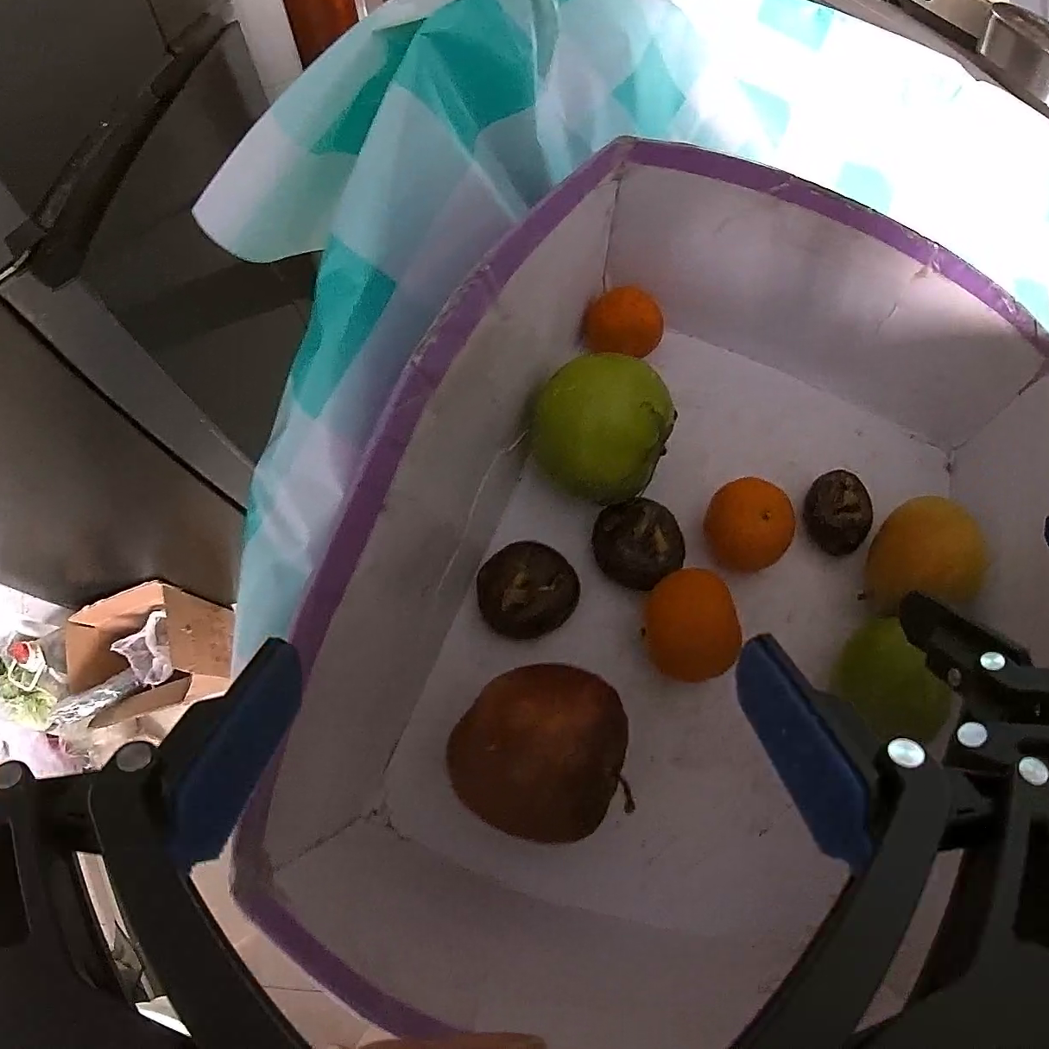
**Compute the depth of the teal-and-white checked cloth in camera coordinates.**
5.9 inches.

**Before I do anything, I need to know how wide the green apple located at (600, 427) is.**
2.3 inches.

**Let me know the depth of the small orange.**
9.9 inches.

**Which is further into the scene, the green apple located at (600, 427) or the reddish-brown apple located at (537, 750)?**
The green apple.

